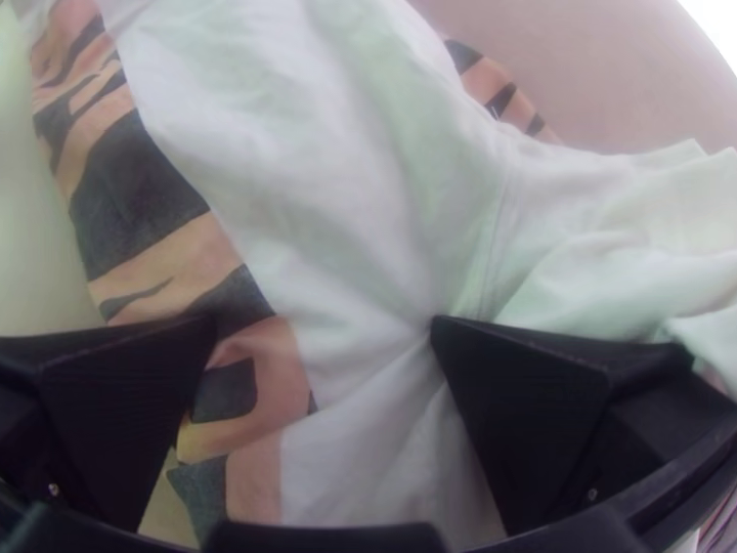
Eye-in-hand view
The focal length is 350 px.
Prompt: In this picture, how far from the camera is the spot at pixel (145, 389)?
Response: around 6.3 cm

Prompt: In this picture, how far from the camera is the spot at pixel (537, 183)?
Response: around 10.0 cm

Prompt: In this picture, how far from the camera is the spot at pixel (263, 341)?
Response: around 9.7 cm

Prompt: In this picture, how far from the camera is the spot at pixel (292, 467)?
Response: around 9.6 cm

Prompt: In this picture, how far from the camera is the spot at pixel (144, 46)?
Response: around 10.5 cm

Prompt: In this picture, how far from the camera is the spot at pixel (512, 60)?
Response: around 12.2 cm

